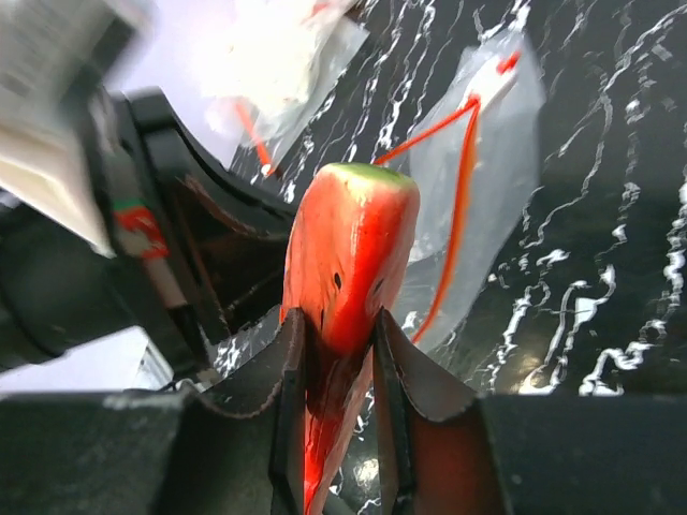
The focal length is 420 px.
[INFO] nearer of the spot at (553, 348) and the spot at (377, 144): spot at (553, 348)
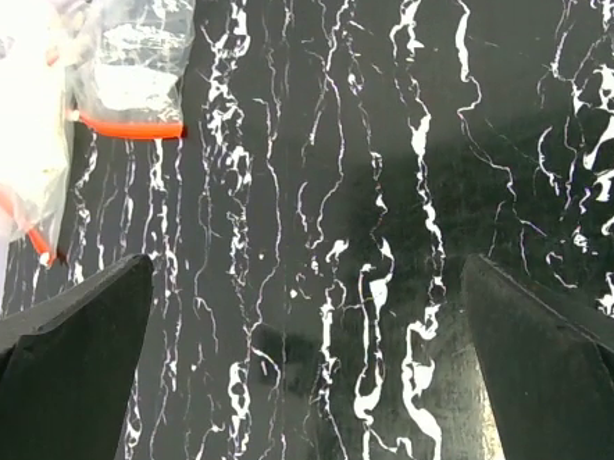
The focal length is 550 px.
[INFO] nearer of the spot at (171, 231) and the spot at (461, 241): spot at (461, 241)
